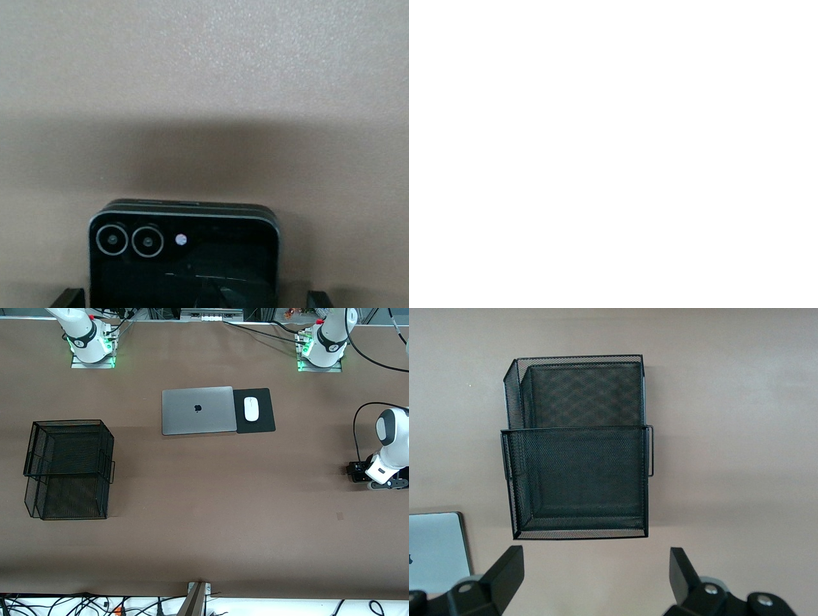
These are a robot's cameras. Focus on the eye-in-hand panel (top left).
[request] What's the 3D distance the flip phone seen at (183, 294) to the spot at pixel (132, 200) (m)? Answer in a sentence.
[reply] The straight-line distance between the flip phone seen at (183, 294) and the spot at pixel (132, 200) is 0.041 m.
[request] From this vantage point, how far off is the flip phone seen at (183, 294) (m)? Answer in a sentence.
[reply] The z-distance from the camera to the flip phone seen at (183, 294) is 0.138 m.
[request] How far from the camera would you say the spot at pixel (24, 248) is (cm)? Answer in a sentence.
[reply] In this image, the depth of the spot at pixel (24, 248) is roughly 15.8 cm.
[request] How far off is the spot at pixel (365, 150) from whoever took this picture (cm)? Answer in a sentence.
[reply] The spot at pixel (365, 150) has a depth from the camera of 13.9 cm.
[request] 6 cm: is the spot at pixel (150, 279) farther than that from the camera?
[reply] yes
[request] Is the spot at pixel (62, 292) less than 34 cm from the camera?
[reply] yes
